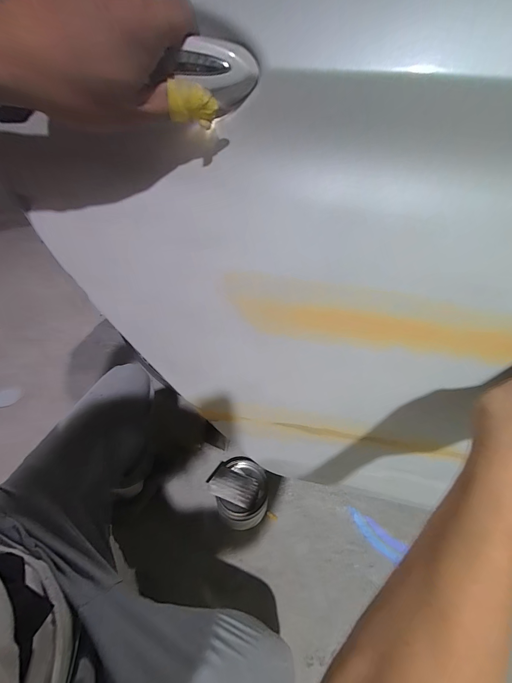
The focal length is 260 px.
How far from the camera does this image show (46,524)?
16.33 inches

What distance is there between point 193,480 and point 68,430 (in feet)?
1.538

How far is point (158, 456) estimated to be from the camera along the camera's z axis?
0.858m

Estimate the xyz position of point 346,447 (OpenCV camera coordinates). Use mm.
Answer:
(141, 164, 399)

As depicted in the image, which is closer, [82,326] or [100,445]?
[100,445]

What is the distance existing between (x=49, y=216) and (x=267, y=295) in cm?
24.1

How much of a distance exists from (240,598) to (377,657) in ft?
1.987

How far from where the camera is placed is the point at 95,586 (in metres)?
0.390

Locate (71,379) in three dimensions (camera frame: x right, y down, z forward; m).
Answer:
(-0.794, 0.164, 1.109)

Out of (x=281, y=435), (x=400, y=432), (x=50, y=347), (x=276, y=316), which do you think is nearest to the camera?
(x=276, y=316)

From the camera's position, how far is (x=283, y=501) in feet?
2.575

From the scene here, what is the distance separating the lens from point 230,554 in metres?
0.677

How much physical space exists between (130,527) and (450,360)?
870 mm

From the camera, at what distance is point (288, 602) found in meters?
0.599

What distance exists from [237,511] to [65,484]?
418 millimetres

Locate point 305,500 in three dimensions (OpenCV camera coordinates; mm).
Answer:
(152, 483, 784)

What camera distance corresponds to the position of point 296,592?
0.616m

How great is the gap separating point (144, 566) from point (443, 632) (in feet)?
2.474

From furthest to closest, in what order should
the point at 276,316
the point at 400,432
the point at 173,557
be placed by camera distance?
the point at 173,557 → the point at 400,432 → the point at 276,316

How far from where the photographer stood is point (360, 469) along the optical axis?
43.9 cm

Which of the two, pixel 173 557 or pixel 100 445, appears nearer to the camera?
pixel 100 445

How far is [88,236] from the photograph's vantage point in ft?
0.931

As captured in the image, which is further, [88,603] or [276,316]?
[88,603]
